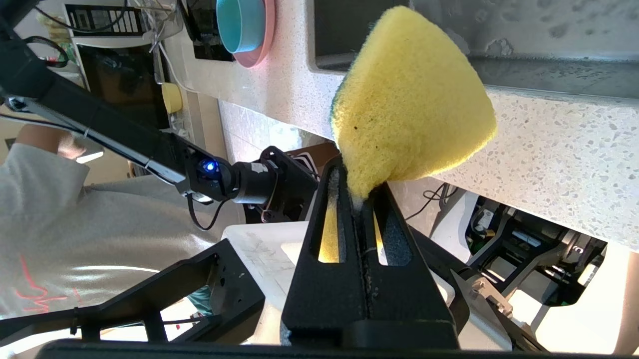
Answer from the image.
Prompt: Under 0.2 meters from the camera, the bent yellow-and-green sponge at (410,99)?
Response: yes

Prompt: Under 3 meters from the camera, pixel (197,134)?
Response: yes

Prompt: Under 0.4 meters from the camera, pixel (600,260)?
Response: no

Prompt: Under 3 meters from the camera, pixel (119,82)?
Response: yes

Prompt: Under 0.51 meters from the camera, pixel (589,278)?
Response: no

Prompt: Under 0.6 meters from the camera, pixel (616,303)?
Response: no

